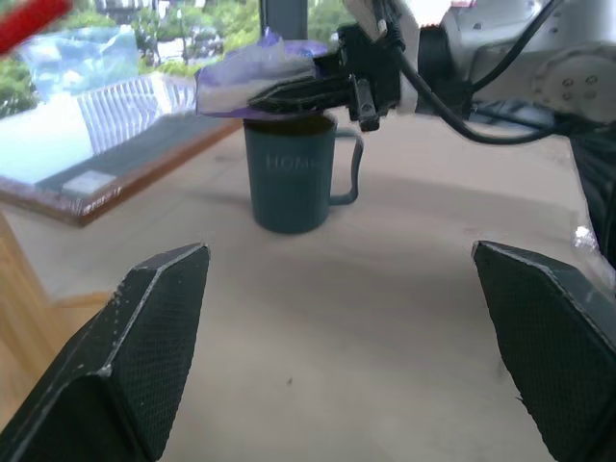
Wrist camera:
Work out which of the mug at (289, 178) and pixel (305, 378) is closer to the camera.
pixel (305, 378)
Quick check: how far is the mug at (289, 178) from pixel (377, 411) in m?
0.181
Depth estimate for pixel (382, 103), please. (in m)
0.244
